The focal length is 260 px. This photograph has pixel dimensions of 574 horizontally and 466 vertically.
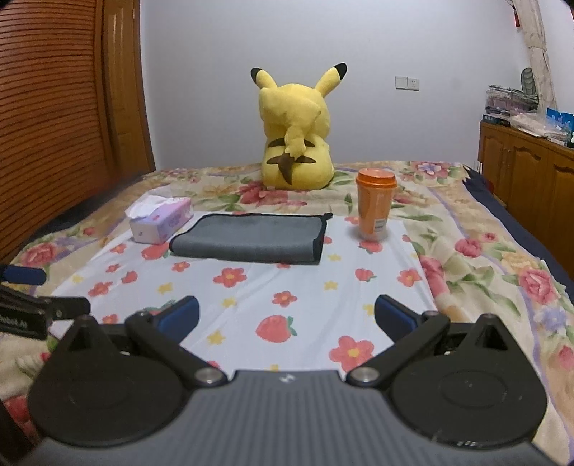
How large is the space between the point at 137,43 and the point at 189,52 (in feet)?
1.654

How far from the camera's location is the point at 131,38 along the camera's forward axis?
4.443 ft

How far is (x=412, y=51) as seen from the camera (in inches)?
51.96

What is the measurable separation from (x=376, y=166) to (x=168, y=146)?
166.8 cm

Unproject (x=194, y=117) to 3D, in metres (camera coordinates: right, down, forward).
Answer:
(-0.710, -0.883, 1.774)

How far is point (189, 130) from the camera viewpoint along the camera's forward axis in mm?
1828

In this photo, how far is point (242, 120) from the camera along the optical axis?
5.723 ft

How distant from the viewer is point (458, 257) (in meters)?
0.458

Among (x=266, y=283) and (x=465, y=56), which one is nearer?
(x=266, y=283)

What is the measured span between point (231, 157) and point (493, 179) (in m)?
1.887

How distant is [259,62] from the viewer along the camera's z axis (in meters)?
1.527

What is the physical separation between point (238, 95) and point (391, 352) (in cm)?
192.5

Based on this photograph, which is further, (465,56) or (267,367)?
(465,56)

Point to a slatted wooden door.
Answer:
(53, 107)

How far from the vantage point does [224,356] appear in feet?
0.956

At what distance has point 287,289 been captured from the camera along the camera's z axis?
1.323 feet

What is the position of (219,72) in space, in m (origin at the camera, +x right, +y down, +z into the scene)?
(-0.488, -1.150, 1.588)
